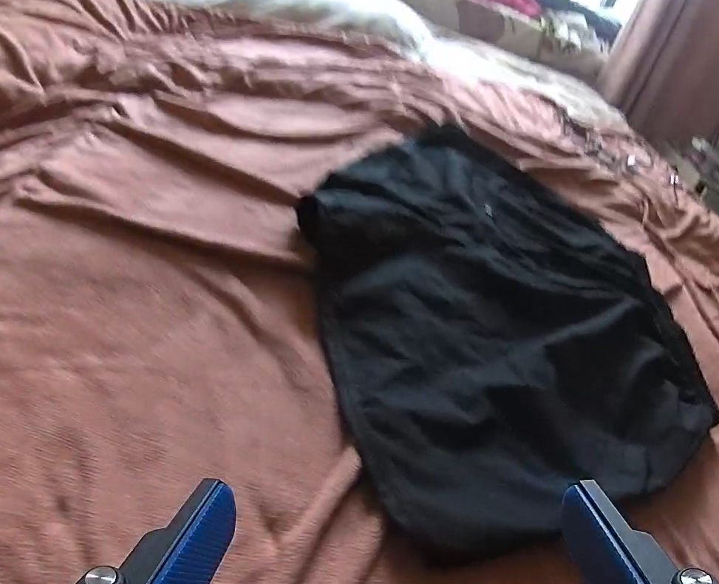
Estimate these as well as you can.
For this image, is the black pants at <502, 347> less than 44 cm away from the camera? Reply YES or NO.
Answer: YES
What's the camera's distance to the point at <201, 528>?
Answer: 8.5 cm
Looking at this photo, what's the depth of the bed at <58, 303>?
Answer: 24.2 cm
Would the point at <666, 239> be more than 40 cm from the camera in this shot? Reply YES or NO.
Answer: YES
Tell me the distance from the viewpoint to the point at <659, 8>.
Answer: 114.7 cm
